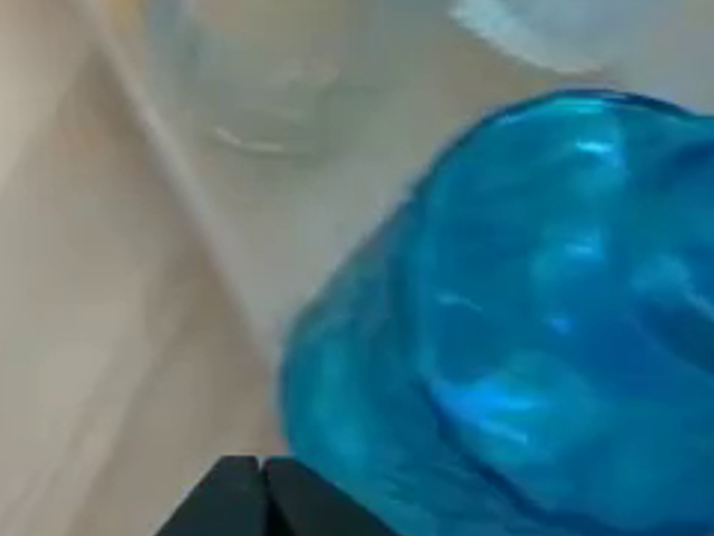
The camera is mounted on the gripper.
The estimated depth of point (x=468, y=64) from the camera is 24cm.
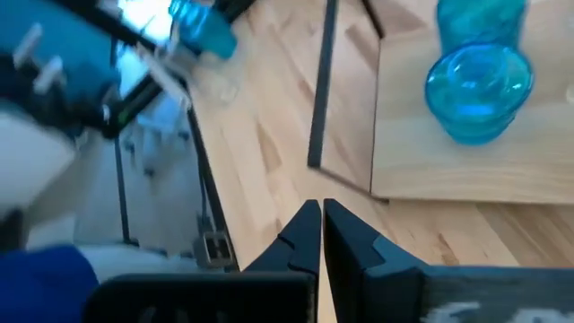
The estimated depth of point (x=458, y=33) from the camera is 23cm.
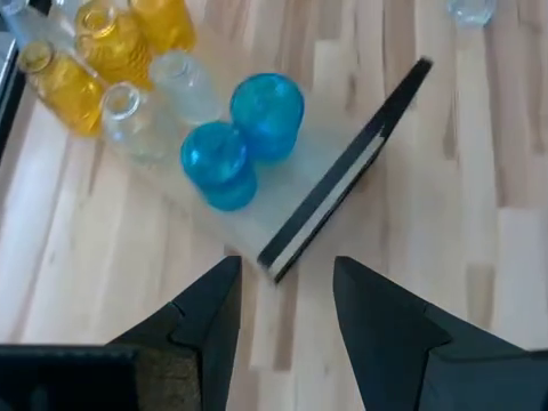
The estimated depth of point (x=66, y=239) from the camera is 44cm.
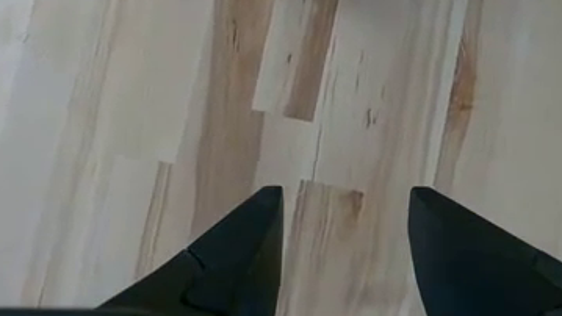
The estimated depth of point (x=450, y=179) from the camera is 34cm.
